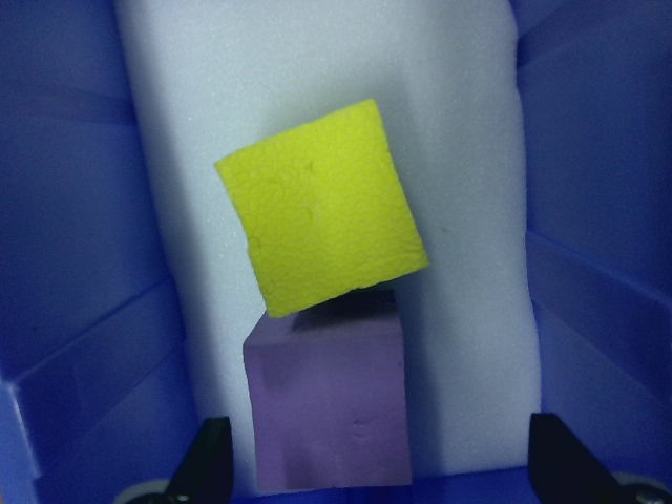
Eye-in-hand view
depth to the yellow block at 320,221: 0.162 meters
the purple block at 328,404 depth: 0.176 meters
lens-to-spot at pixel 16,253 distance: 0.145 meters
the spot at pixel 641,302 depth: 0.139 meters
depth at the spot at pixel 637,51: 0.127 meters
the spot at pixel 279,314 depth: 0.168 meters
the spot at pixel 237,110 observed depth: 0.217 meters
